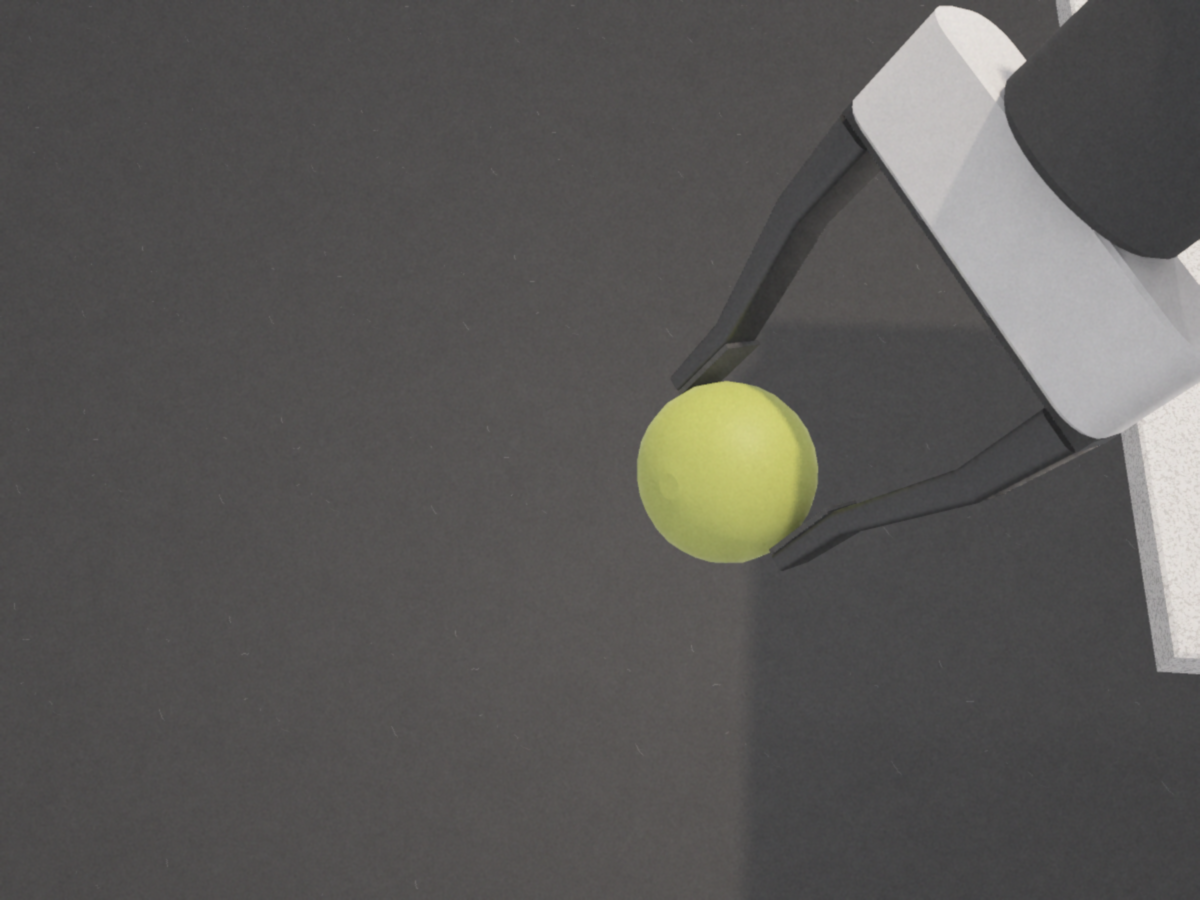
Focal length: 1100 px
Along the camera's viewing axis, pixel column 497, row 259 is one hundred seventy-seven centimetres out.
The camera sees pixel column 950, row 220 at a depth of thirty centimetres.
Between pixel column 498, row 773 and pixel column 1181, row 202, the object deeper in the scene is pixel column 498, row 773.
The distance separating pixel column 497, row 259 and pixel column 399, row 630 is roughly sixty-three centimetres.
Pixel column 1065, row 151 sits twenty-six centimetres from the camera.
The direct distance between pixel column 498, row 773 and pixel column 950, row 220 works out to one hundred twenty centimetres.
